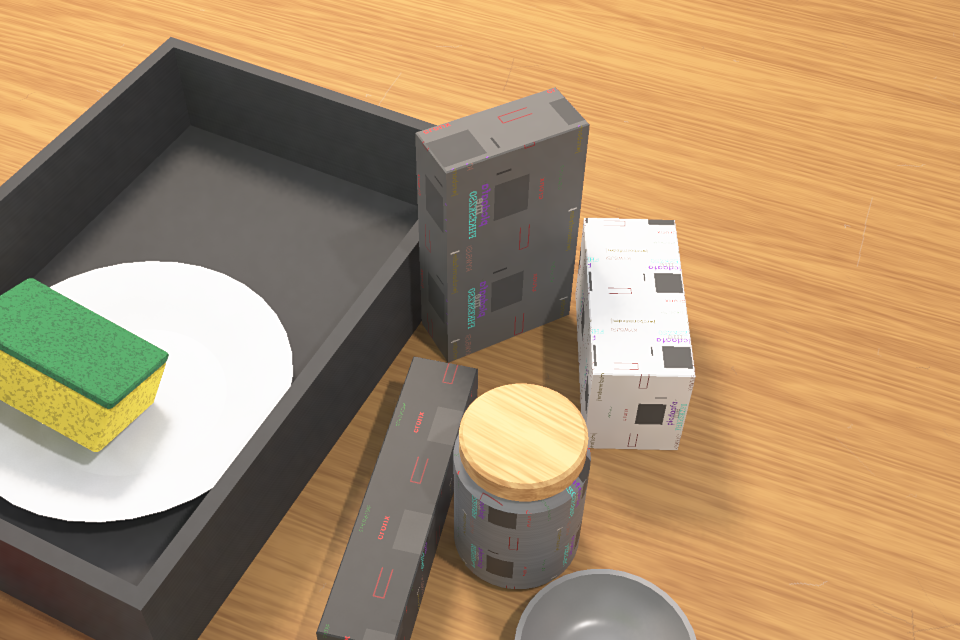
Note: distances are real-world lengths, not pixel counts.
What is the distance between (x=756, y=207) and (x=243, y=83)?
380 millimetres

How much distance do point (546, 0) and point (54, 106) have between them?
1.376 feet

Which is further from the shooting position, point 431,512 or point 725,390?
point 725,390

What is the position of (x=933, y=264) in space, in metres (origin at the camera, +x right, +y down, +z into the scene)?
(0.316, -0.039, 0.818)

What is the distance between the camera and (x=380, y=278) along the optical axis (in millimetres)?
699

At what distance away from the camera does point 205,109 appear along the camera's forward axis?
87.9 centimetres

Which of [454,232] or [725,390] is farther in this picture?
[725,390]

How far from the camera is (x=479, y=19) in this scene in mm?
1003

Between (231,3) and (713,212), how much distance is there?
0.460 m

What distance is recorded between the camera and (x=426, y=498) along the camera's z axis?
0.635 m

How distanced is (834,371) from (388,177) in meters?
0.333

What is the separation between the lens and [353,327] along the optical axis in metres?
0.673

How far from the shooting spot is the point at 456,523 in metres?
0.638

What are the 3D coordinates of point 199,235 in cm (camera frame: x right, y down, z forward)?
(-19.6, -5.9, 82.2)

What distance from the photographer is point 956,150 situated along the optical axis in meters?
0.899

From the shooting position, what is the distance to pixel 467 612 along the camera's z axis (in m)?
0.639

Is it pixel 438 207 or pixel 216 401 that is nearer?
pixel 438 207
